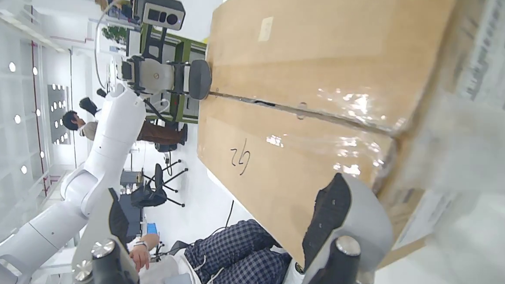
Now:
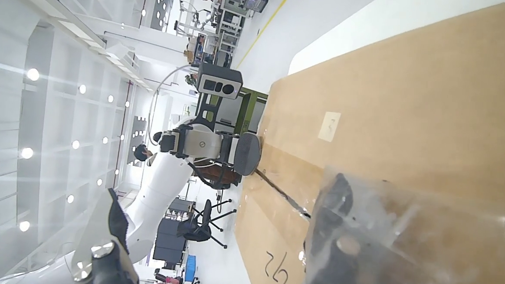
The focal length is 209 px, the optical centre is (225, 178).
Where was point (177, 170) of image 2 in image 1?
[132, 111]
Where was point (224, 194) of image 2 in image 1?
[172, 155]
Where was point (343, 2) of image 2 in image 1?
out of view
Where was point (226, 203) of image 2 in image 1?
[176, 164]
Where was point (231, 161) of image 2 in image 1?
[186, 89]
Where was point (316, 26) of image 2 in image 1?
out of view
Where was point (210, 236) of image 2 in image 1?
[166, 198]
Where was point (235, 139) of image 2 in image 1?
[187, 67]
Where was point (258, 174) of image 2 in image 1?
[212, 94]
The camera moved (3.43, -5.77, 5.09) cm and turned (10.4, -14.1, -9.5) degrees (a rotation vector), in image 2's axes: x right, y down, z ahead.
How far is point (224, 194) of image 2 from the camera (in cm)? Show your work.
Same point in image 1: (172, 155)
Lens distortion: small
Corrected for the turn = (172, 155) rotated by (-10.4, 14.1, 9.5) degrees = (226, 189)
Shift in y = 189 - 194 = -5 px, too small to triangulate
Estimated depth ≈ 375.3 cm
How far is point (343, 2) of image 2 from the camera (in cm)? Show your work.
Same point in image 1: out of view, so can't triangulate
Estimated depth ≈ 145.1 cm
